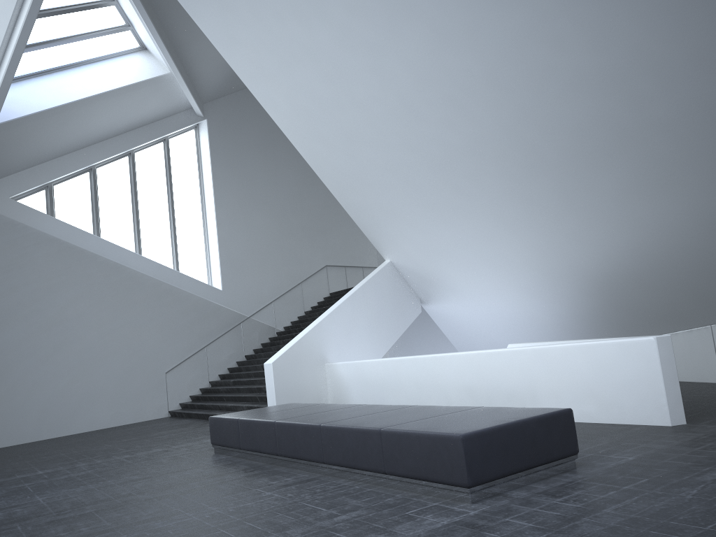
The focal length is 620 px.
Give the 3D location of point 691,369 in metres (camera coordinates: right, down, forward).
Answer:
(6.36, 1.92, 11.81)

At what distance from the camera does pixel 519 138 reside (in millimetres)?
9884

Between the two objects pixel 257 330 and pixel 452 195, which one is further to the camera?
pixel 257 330

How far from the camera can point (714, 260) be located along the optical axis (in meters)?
9.67

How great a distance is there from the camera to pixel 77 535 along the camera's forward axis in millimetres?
5606

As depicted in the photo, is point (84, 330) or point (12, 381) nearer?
point (12, 381)

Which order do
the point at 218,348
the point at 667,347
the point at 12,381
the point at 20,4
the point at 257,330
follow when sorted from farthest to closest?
the point at 257,330 → the point at 218,348 → the point at 12,381 → the point at 20,4 → the point at 667,347

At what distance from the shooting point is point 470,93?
9.63 meters

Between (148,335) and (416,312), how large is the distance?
7879 millimetres

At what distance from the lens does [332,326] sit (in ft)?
48.2

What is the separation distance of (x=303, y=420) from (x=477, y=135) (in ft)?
18.6

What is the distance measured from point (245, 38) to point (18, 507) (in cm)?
892

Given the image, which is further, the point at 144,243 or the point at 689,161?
the point at 144,243

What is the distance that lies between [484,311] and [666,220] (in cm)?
771

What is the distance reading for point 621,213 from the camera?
1001cm

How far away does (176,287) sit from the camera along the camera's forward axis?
1898 centimetres

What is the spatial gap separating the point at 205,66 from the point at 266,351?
30.1 feet

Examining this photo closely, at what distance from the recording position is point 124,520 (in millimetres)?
5953

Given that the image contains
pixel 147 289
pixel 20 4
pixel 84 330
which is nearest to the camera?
pixel 20 4

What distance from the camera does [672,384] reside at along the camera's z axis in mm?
7604

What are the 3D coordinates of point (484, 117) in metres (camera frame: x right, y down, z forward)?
(2.03, -2.42, 9.96)

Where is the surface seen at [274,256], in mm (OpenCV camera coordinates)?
(-3010, -441, 22341)

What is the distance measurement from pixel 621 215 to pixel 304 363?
710 centimetres
